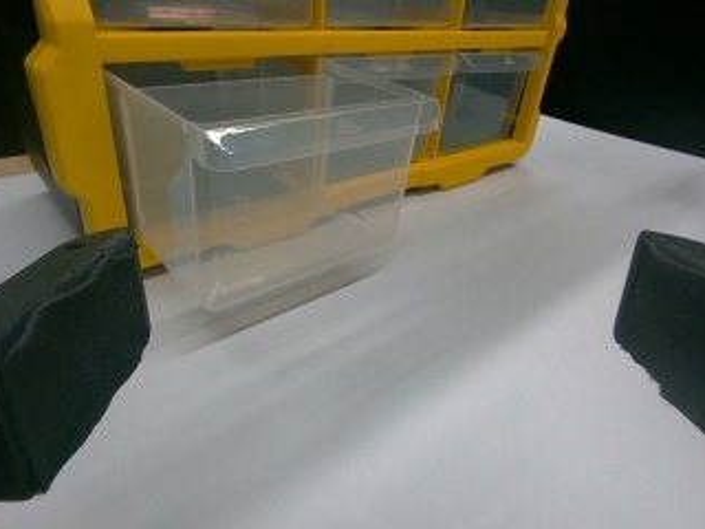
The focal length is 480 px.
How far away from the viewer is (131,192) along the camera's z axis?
22.2cm

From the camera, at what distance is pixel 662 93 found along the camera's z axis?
0.726 m

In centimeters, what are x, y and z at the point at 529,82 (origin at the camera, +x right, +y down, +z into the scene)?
(15.8, -16.2, 42.7)

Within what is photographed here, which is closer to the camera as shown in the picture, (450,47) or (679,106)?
(450,47)

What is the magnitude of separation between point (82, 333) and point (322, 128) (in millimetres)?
133

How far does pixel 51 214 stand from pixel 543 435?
0.312m

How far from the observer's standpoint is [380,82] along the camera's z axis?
24.4 centimetres

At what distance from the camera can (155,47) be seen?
20.9cm

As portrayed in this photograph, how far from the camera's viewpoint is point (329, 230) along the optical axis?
22.7 cm

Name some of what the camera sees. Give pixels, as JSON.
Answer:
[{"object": "clear drawer", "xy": [278, 188]}]

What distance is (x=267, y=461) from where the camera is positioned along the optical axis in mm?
168

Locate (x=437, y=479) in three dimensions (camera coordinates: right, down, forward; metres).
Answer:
(0.030, 0.076, 0.169)

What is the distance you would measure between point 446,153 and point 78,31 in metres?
0.284

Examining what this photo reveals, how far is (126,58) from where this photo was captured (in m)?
0.202

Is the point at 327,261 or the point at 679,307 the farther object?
the point at 327,261

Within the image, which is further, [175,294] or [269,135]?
[175,294]

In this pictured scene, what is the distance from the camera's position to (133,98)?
0.607ft

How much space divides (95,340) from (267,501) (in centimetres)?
10.6
